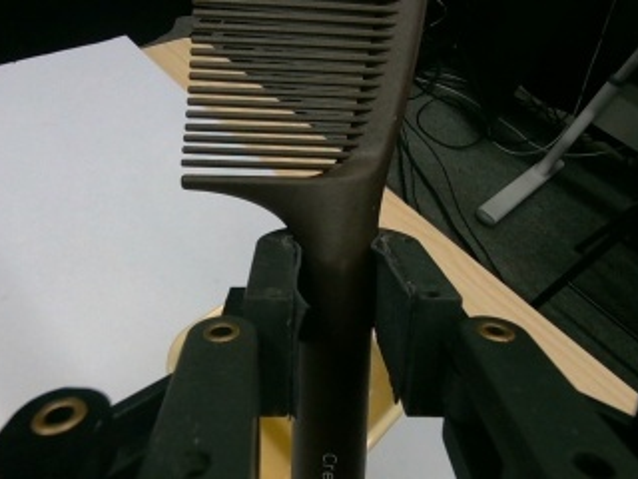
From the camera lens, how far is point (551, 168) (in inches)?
59.41

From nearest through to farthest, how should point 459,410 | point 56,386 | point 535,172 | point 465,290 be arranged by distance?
point 459,410, point 56,386, point 465,290, point 535,172

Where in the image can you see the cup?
[278,448]

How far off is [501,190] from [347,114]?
146.7 cm

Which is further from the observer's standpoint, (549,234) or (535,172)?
(535,172)

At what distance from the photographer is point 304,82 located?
0.314 ft

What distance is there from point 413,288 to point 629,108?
1.535 meters

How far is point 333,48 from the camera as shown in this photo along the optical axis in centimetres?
9.5

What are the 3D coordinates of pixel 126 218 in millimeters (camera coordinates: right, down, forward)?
(-150, -16, 330)

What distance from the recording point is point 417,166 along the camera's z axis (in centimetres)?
147.6

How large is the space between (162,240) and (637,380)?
1274mm

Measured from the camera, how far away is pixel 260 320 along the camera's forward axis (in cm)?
7.4

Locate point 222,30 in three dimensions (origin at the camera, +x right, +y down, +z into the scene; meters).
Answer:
(-0.021, -0.046, 0.093)

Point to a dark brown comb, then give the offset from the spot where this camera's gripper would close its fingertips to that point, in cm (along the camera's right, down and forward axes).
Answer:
(306,98), offset (-0.6, -3.8, -1.7)

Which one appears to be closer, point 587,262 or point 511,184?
point 587,262

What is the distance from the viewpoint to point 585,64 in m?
1.454

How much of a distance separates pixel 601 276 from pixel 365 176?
1.486 meters

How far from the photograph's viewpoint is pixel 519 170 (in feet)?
5.173

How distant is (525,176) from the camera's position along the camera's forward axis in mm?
1510
